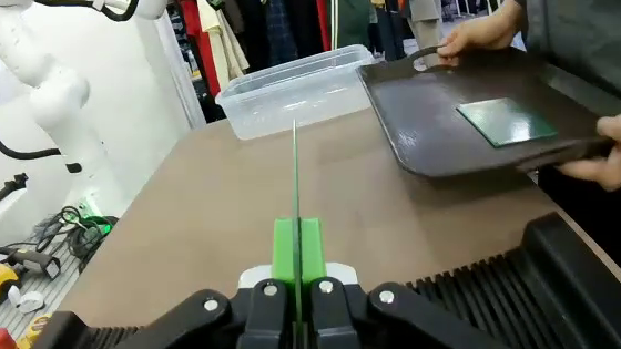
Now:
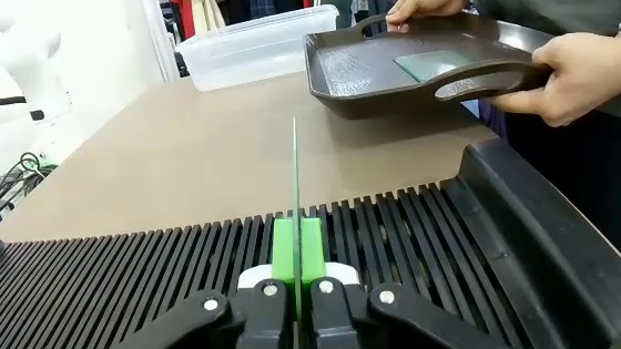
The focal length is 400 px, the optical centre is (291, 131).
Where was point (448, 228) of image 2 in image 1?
[518, 299]
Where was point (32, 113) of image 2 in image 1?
[68, 166]
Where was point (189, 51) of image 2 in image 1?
[228, 101]
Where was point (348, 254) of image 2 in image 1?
hidden
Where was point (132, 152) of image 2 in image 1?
[191, 216]
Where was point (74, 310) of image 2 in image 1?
out of view
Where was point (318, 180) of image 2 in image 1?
[391, 248]
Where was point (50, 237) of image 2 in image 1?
[134, 317]
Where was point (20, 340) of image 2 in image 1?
out of view
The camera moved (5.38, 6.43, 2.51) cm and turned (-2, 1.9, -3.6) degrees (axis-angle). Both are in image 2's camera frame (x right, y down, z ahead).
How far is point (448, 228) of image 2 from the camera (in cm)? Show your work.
Same point in image 1: (518, 299)
Lens distortion: too large to triangulate
Depth ≈ 22.3 cm
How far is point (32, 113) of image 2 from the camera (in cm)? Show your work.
Same point in image 1: (68, 166)
Lens distortion: too large to triangulate
Depth ≈ 84.7 cm
